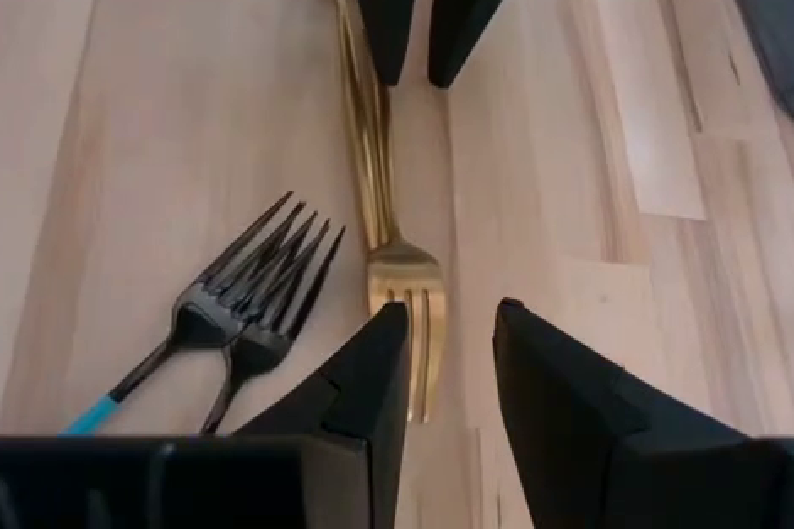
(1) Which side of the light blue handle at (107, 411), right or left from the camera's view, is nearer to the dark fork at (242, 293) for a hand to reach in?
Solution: Right
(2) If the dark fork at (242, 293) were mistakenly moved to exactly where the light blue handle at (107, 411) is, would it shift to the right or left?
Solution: Left
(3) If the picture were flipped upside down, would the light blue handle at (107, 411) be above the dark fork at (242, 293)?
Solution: Yes
